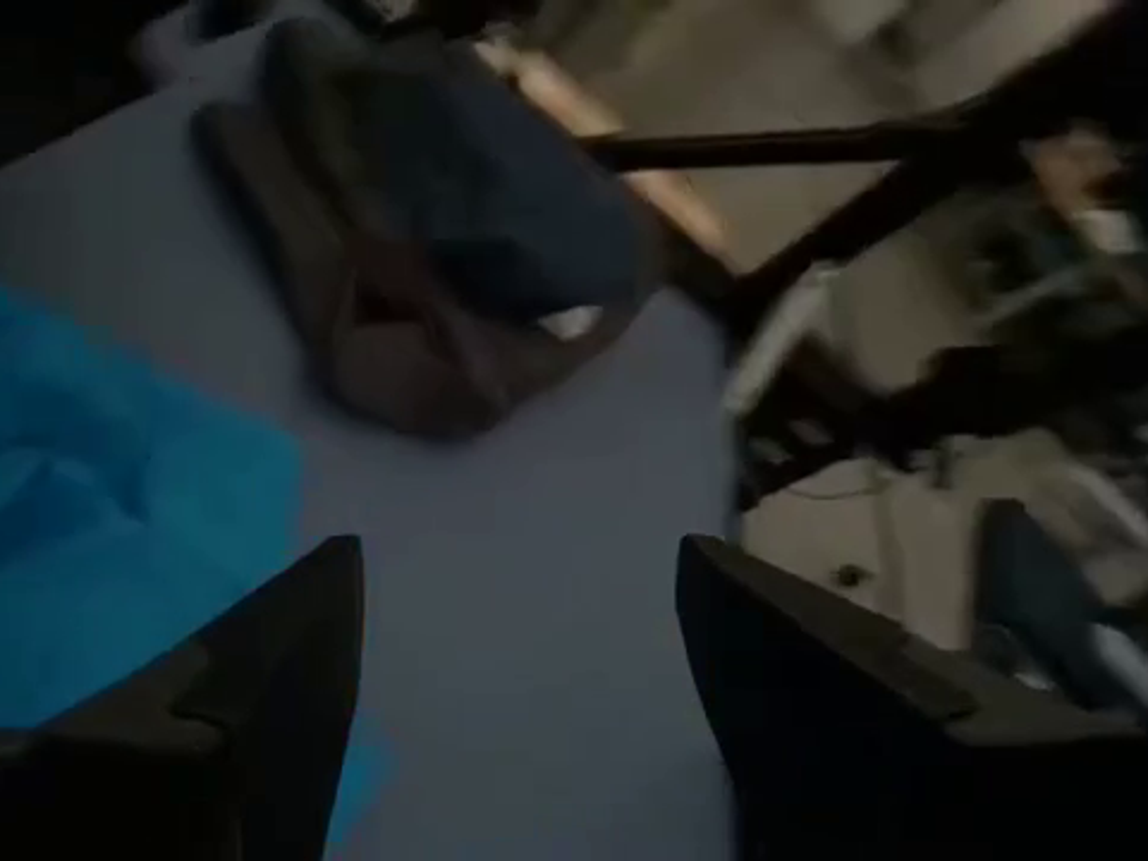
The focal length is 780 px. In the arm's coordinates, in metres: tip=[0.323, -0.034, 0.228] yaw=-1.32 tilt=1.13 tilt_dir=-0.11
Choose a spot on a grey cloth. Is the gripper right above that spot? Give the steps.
Grey cloth: at (529, 692)
Where the gripper would land: (90, 837)
Gap right in the image ≈ 0.191 m
Gap up in the image ≈ 0.087 m
Image right, in the arm's axes = (cos(yaw), sin(yaw)) = (cos(-1.32), sin(-1.32)) = (0.248, -0.969)
Image up, in the arm's axes = (-sin(yaw), cos(yaw)) = (0.969, 0.248)
Move = gap right * image right + gap up * image up = 0.191 * (0.248, -0.969) + 0.087 * (0.969, 0.248) = (0.132, -0.164) m
Goal = tip + move = (0.323, -0.034) + (0.132, -0.164) = (0.455, -0.198) m
Distance to move = sqrt(0.132^2 + (-0.164)^2) = 0.211 m
Lined up (within 0.02 m)? 0.211 >= 0.02, so no
